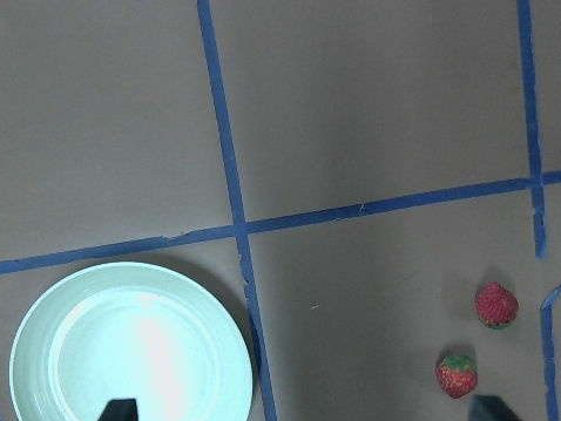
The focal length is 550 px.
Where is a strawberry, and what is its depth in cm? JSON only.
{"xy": [455, 372], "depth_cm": 43.7}
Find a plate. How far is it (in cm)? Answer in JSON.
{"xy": [121, 328], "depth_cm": 45.7}
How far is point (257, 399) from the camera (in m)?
0.471
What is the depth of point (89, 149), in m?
0.436
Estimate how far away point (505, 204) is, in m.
0.438
